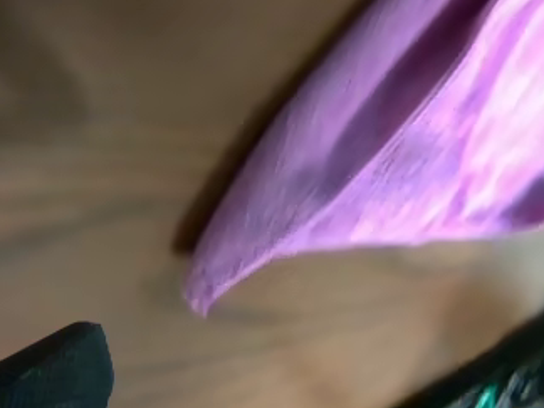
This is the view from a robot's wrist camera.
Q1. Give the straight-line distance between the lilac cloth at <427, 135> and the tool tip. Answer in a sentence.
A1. The distance separating the lilac cloth at <427, 135> from the fingertips is 14.3 cm.

